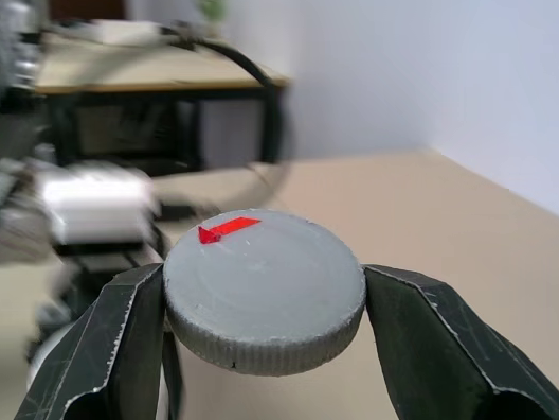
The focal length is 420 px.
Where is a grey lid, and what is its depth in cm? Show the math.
Position in the image: (267, 300)
Opposite edges: (166, 292), (364, 292)
Span in the image = 364 - 166 = 198 px
Real span: about 4.4 cm
Distance = focal length * real span / span in the image = 420 * 4.4 / 198 = 9.3 cm
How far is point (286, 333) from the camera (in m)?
0.082
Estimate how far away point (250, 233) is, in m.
0.112
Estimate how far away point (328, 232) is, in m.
0.114
